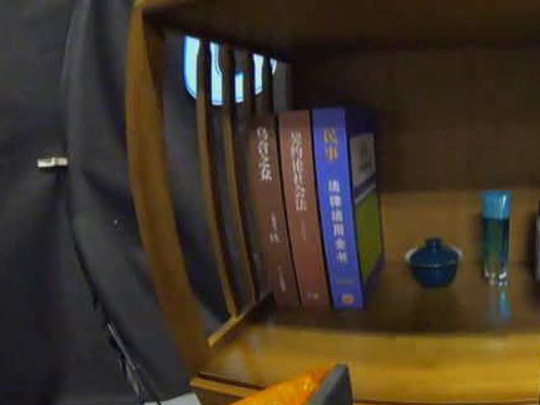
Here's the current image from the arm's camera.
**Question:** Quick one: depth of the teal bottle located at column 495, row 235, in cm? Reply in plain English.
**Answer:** Measured from the camera, the teal bottle located at column 495, row 235 is 44.1 centimetres away.

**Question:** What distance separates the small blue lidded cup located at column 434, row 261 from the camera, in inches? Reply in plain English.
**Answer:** The estimated depth of the small blue lidded cup located at column 434, row 261 from the camera is 18.5 inches.

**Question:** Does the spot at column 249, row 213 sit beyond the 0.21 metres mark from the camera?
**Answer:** Yes.

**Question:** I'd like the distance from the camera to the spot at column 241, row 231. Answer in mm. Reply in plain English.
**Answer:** Seen from the camera, the spot at column 241, row 231 lies at a depth of 473 millimetres.

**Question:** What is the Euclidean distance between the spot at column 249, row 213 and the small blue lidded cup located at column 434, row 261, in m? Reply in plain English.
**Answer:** The straight-line distance between the spot at column 249, row 213 and the small blue lidded cup located at column 434, row 261 is 0.234 metres.

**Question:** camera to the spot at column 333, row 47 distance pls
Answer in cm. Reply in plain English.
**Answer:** In this image, the depth of the spot at column 333, row 47 is roughly 50.5 centimetres.

